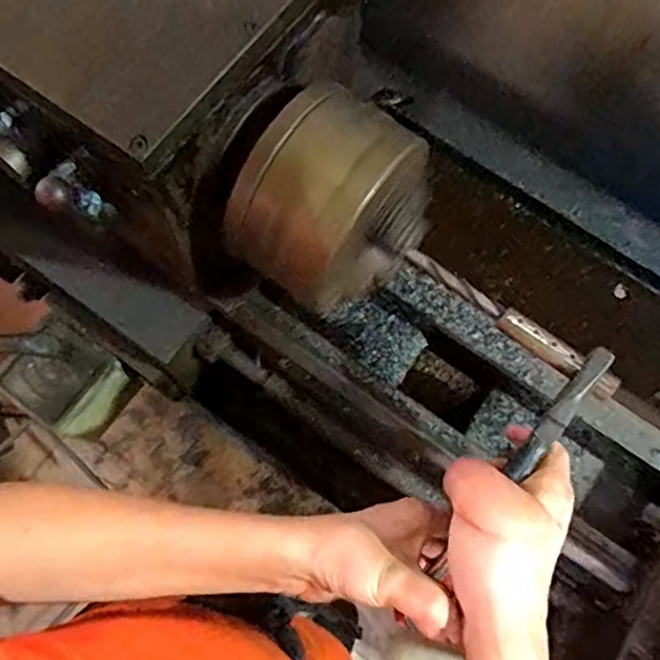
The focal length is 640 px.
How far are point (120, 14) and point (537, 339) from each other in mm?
302

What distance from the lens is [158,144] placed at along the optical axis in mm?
325

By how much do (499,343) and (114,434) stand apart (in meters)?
1.088

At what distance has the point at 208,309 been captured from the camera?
1.729 feet

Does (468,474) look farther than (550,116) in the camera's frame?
No

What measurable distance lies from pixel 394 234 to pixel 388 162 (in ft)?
0.141

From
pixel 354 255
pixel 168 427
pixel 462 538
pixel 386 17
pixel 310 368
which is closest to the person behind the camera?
pixel 462 538

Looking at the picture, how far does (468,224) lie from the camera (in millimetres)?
756

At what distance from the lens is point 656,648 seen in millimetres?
428

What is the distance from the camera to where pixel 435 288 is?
52.0cm

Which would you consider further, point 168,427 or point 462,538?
point 168,427

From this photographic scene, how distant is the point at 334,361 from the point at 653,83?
1.370ft

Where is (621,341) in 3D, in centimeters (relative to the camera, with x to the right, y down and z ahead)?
(33.3, 1.3, 72.8)

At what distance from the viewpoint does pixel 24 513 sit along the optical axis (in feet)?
1.151

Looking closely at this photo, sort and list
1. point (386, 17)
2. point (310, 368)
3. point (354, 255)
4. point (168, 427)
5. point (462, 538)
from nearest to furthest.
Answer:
point (462, 538), point (354, 255), point (310, 368), point (386, 17), point (168, 427)

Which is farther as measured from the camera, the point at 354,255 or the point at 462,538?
the point at 354,255

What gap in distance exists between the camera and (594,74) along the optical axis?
634mm

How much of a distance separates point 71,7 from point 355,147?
0.177m

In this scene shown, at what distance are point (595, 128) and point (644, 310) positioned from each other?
213 millimetres

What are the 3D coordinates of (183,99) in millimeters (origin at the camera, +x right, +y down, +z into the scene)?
(-76, -120, 332)

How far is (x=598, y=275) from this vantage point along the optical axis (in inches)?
29.30

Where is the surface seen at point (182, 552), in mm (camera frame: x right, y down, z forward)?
(-83, 125, 359)

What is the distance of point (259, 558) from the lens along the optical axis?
1.177 feet
